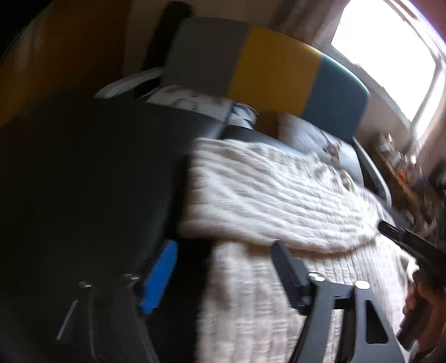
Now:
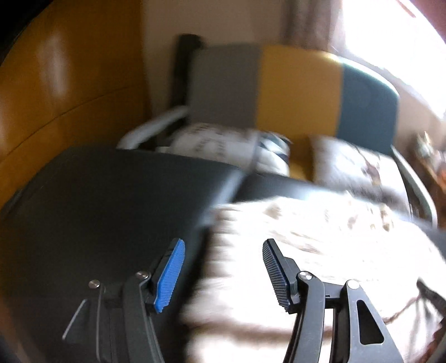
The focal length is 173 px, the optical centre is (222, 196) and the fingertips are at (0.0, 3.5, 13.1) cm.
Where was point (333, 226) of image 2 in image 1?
[304, 173]
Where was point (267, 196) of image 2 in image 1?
[249, 140]
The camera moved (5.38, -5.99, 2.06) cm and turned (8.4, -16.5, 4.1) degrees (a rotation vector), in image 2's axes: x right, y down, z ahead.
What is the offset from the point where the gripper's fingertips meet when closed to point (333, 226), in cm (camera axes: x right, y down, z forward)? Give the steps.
Match in image 1: (304, 173)
Lens distortion: too large to triangulate
Depth ~ 20.4 cm
Right of the camera ~ 15.7 cm
Down from the camera ~ 4.2 cm
From the fingertips = (right, down, depth) - fingertips = (15.7, 4.2, 20.4) - (0.0, 3.5, 13.1) = (15.7, 0.7, 7.3) cm
Between the fingers? no
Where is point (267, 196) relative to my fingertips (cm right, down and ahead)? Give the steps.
Match in image 1: (249, 140)
Lens distortion: small
Without the rotation = (249, 140) rotated by (-8.4, 16.5, -4.1) degrees = (298, 160)
Disparity in y = 160 - 196 = -36 px
Pixels from centre = 160 - 196 = -36 px
Depth = (focal length * move down - pixels from centre * move ahead) / disparity = (173 * (-5.99) - (-36) * 2.06) / (-36) = (-1036.27 - (-74.16)) / (-36) = -962.11 / (-36) = 26.7 cm
Right of the camera ~ 7.1 cm
Down from the camera ~ -0.1 cm
From the fingertips = (right, down, depth) - fingertips = (7.1, -0.1, 26.7) - (0.0, 3.5, 13.1) = (7.1, -3.6, 13.6) cm
Between the fingers? no
